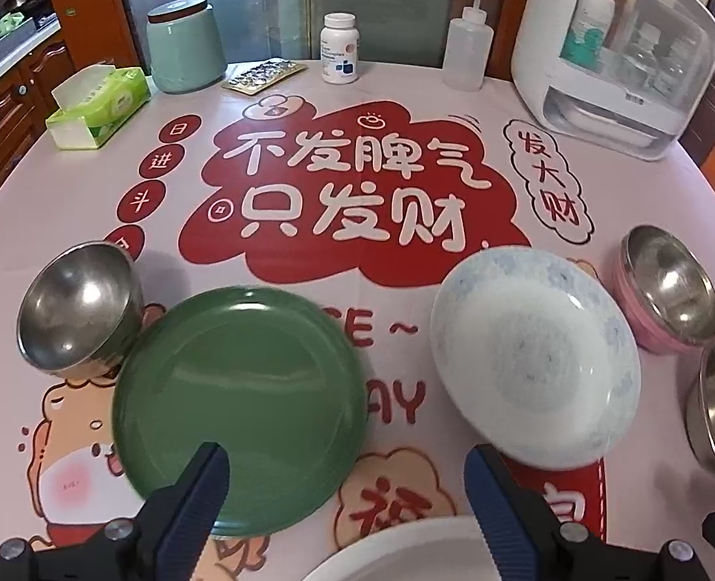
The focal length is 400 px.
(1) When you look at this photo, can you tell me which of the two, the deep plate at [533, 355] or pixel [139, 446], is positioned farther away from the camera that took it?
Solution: The deep plate at [533, 355].
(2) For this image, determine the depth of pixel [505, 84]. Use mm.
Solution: Roughly 552mm.
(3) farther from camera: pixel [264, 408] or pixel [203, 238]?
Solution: Pixel [203, 238].
